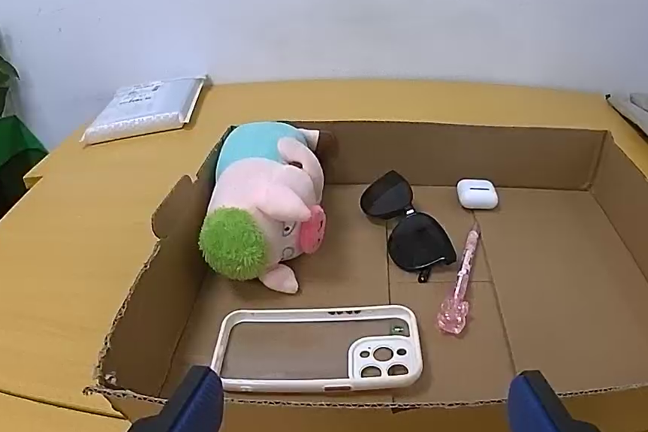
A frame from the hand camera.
**Question:** Determine whether the plush pig seen at (263, 213) is narrower than 4.6 centimetres.
**Answer:** Nope

**Question:** Distance, the pink pen seen at (450, 318) to the cardboard box seen at (592, 288) in cm?
**Answer:** Looks like 15.2 centimetres.

